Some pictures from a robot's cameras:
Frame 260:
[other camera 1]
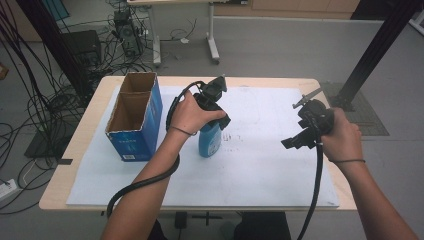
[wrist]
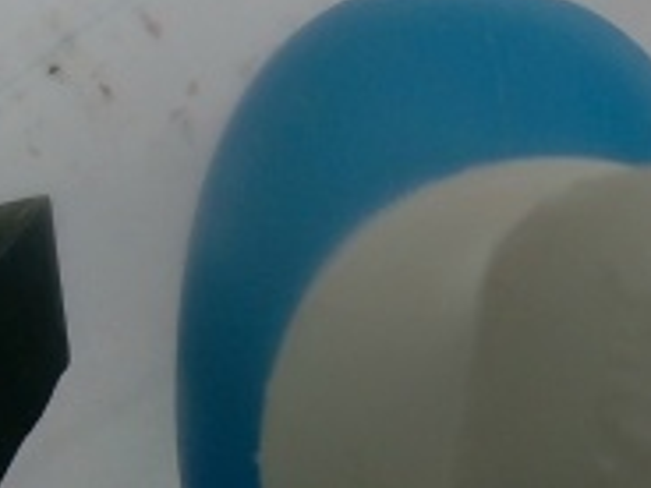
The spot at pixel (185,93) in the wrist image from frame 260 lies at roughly 23 cm from the camera.
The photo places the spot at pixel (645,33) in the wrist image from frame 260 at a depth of 23 cm.
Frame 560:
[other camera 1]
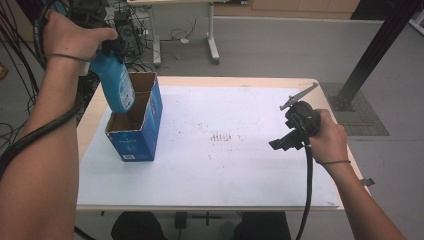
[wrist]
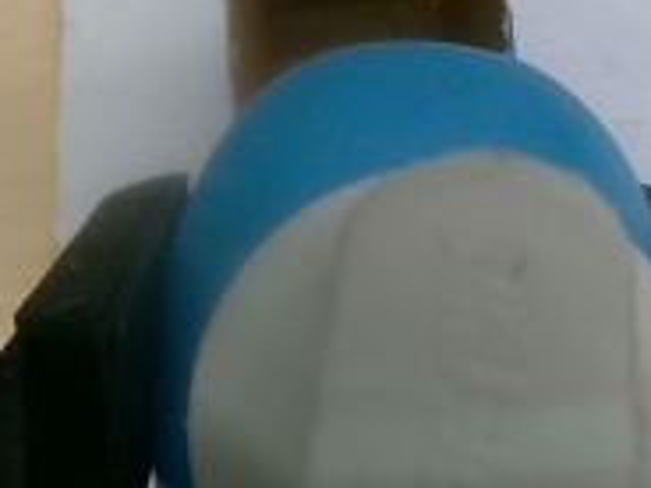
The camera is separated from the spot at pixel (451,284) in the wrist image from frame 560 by 6 cm.
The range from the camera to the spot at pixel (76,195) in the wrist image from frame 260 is 23 cm.
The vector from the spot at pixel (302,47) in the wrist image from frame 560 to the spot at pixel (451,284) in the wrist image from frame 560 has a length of 39 cm.
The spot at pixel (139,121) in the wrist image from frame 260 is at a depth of 23 cm.
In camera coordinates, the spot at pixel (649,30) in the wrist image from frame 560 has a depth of 42 cm.
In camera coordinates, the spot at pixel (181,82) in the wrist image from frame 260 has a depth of 23 cm.
